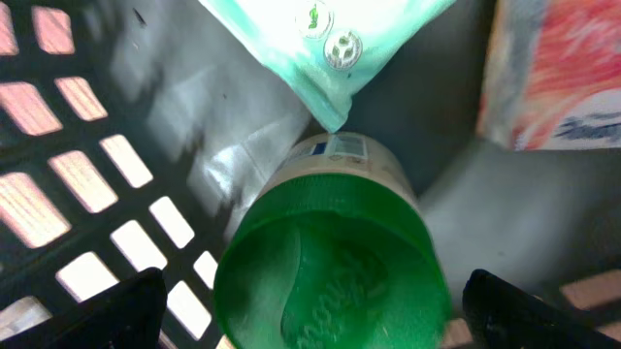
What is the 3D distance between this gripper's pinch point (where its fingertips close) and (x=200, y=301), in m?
0.08

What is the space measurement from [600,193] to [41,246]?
0.742 ft

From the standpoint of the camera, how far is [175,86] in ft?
0.51

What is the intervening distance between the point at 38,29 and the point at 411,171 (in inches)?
6.60

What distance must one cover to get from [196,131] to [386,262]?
12.1 centimetres

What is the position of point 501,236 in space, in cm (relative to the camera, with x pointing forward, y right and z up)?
(15.8, 9.5, -3.1)

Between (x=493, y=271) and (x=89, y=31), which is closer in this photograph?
(x=89, y=31)

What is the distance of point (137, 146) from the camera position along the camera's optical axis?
0.15 metres

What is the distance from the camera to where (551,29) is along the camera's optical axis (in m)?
0.10

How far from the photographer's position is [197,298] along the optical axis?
0.482ft

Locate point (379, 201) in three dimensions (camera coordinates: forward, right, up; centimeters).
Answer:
(8.3, 1.8, -0.7)

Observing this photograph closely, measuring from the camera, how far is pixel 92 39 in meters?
0.14

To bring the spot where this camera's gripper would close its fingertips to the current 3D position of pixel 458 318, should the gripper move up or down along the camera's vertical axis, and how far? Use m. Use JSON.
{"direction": "down", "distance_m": 0.041}

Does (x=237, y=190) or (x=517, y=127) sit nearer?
(x=517, y=127)

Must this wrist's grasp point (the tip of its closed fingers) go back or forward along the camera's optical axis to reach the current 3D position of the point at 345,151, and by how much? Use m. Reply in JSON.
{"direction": "forward", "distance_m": 0.020}

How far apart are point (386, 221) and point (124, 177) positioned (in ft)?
0.39

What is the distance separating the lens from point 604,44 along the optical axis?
9.8cm

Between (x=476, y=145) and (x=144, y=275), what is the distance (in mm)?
143

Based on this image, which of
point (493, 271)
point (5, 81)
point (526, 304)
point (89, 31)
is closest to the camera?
point (526, 304)

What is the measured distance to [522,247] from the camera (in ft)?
0.52

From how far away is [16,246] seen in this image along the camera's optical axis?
0.319 feet

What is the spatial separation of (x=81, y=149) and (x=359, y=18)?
121mm

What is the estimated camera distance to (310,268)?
83mm

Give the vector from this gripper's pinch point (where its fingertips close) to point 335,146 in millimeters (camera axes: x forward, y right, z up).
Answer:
(27, 10, 44)

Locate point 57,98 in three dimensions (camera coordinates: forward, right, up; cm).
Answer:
(12.5, -10.3, 3.1)

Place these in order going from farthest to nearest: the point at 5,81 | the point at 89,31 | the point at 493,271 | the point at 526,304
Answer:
the point at 493,271 > the point at 89,31 > the point at 5,81 > the point at 526,304
